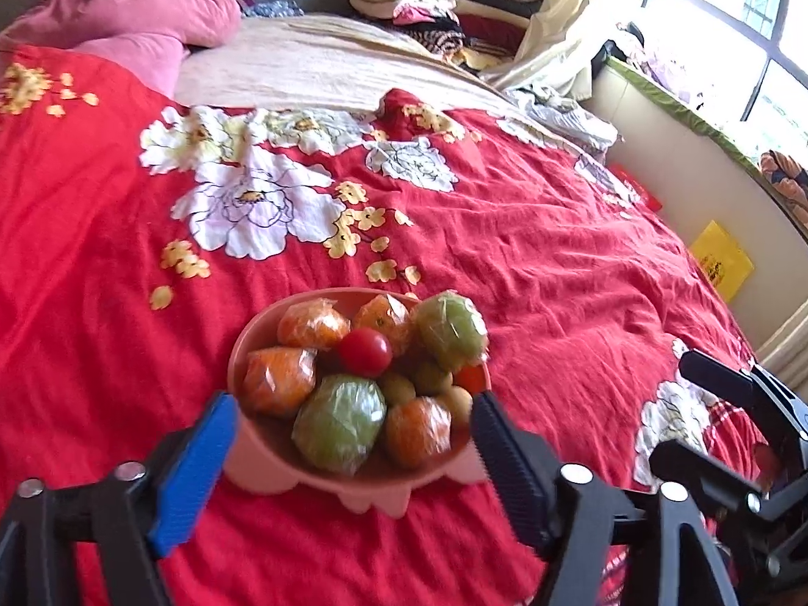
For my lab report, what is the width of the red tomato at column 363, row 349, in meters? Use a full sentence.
The width of the red tomato at column 363, row 349 is 0.029 m.

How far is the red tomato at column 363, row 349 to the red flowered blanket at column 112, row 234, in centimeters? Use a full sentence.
The vector from the red tomato at column 363, row 349 to the red flowered blanket at column 112, row 234 has a length of 23.1 cm.

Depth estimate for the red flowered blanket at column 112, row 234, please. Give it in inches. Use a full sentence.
The red flowered blanket at column 112, row 234 sits 10.4 in from the camera.

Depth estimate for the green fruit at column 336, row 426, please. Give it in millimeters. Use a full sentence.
In this image, the depth of the green fruit at column 336, row 426 is roughly 178 mm.

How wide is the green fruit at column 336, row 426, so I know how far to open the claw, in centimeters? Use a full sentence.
From the image, the width of the green fruit at column 336, row 426 is estimated at 4.1 cm.

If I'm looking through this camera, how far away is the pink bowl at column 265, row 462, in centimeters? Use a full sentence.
The range from the camera to the pink bowl at column 265, row 462 is 17.4 cm.

